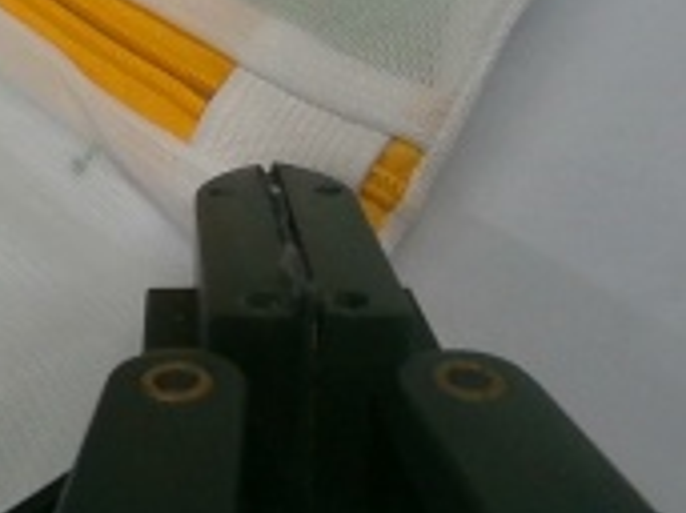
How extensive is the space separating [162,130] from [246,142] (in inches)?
0.42

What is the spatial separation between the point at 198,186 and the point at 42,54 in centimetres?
3.4

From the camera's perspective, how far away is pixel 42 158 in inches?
4.29

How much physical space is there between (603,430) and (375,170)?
0.127 ft

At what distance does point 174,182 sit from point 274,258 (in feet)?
0.08

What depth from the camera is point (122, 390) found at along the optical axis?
67mm

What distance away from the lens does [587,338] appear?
0.11 meters

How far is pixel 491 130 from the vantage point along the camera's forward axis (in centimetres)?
11.0

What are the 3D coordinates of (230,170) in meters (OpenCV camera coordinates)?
(-0.013, -0.010, 0.097)

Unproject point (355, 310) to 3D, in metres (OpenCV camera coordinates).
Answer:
(0.001, 0.005, 0.078)

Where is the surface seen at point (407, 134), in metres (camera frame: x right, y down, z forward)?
(0.007, -0.014, 0.097)

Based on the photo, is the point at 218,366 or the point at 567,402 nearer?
the point at 218,366

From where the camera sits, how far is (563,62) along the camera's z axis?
0.388ft

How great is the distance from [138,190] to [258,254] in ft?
0.09

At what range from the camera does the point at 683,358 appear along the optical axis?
106mm

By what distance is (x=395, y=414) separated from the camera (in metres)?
0.07

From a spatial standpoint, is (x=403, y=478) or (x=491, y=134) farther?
(x=491, y=134)

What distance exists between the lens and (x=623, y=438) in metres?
0.10

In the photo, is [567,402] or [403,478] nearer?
[403,478]

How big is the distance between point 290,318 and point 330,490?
16 mm

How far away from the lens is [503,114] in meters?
0.11
